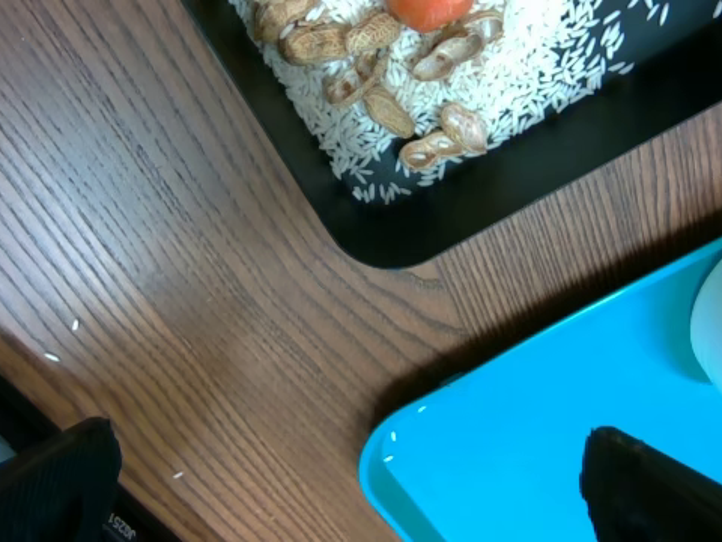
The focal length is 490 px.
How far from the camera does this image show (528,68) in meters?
0.179

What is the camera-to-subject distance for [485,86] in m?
0.179

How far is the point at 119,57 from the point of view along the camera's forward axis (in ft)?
0.551

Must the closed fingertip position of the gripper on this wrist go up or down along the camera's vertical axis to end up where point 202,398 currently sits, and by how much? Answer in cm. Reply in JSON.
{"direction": "down", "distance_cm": 2.8}

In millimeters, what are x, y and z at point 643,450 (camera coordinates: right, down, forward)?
(46, 30, 80)

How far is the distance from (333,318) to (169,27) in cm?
13.2

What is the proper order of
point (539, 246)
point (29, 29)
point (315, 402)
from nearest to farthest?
point (29, 29), point (539, 246), point (315, 402)

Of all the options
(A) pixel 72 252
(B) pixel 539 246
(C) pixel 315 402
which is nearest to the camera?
(A) pixel 72 252

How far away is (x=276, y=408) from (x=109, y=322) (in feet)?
0.292

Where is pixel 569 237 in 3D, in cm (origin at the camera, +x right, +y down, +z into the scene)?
(9.3, -1.5, 22.0)

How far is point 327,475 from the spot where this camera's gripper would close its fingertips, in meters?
0.193

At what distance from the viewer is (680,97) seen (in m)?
0.167

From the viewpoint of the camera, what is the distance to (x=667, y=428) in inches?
11.04

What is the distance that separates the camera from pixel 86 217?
0.192 m

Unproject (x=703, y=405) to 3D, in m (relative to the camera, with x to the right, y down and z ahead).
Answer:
(0.193, 0.076, 0.276)

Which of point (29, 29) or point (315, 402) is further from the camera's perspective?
point (315, 402)

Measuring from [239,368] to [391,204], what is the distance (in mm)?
107

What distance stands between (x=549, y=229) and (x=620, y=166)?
38 millimetres

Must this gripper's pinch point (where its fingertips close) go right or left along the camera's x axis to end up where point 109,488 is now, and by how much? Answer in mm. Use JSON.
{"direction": "left", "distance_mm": 45}

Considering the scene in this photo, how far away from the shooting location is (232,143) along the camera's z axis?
18.6 centimetres

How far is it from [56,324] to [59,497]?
6.34 inches

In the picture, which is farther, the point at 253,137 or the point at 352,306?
the point at 352,306

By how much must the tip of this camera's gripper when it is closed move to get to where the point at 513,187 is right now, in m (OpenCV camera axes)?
(0.057, -0.064, 0.081)

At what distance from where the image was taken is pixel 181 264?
0.206 metres

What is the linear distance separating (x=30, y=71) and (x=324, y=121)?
10.3 centimetres

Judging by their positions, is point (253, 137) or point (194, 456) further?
point (194, 456)

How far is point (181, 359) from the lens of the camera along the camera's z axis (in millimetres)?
226
